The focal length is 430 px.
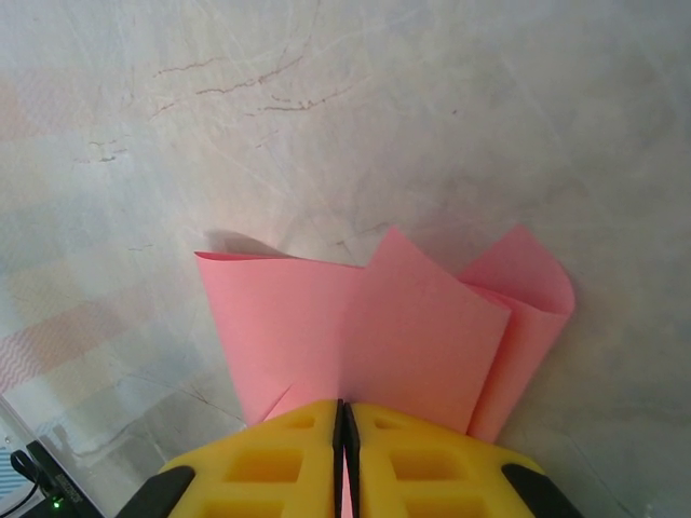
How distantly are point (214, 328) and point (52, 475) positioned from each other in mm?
454

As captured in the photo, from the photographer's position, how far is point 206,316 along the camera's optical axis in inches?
4.59

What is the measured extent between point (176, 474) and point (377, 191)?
52 millimetres

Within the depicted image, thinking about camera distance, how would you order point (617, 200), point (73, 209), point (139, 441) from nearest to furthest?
point (617, 200) → point (73, 209) → point (139, 441)

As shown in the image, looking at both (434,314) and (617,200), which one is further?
(434,314)

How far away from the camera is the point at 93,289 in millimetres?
165

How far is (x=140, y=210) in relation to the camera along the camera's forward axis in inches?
4.58

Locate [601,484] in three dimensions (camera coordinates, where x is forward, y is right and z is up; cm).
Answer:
(6.2, 3.9, -3.3)

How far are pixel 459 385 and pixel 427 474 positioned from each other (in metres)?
0.016

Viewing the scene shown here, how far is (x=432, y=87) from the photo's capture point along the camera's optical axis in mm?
55

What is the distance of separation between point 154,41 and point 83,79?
0.120ft

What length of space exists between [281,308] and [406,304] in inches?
1.24

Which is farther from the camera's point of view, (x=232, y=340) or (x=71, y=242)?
(x=71, y=242)

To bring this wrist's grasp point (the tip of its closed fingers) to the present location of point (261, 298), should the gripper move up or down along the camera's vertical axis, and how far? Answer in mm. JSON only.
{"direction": "up", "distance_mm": 27}

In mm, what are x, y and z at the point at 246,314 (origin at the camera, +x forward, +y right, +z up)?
(100, -22, -13)

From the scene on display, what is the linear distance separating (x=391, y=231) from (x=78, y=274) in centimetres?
15.3

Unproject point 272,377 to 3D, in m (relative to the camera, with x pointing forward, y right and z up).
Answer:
(0.104, -0.017, -0.029)

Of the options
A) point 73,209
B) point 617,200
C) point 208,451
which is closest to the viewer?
point 617,200

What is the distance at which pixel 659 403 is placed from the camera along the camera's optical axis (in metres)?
0.053

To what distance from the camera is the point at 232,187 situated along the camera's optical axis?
8.8cm

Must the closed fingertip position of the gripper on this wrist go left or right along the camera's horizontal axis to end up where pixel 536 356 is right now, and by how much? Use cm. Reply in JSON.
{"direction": "right", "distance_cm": 2.6}

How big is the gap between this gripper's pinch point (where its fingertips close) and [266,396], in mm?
26

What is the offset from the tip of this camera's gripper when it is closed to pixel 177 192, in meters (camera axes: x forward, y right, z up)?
(0.009, -0.041, 0.051)

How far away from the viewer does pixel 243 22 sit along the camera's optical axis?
0.070 m

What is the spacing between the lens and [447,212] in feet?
0.199

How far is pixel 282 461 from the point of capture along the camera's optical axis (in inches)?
2.77
